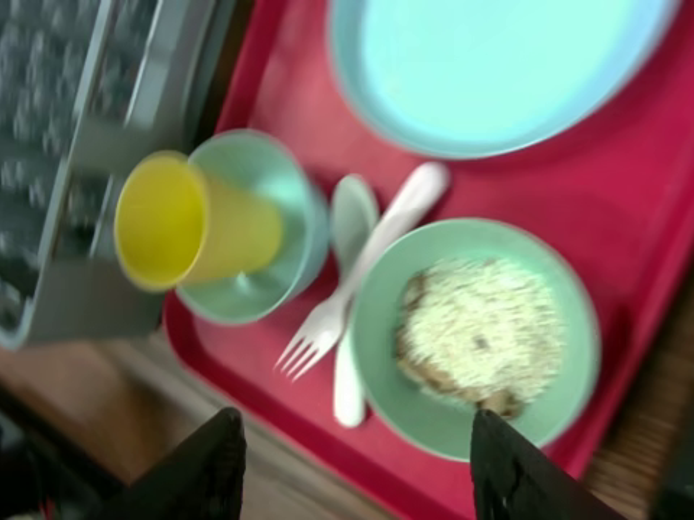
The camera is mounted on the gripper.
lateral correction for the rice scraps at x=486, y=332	Right.
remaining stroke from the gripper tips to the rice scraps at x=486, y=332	14.4 cm.
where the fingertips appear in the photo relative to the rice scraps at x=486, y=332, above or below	Below.
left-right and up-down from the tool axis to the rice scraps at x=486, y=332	6.9 cm to the right, 7.1 cm down.
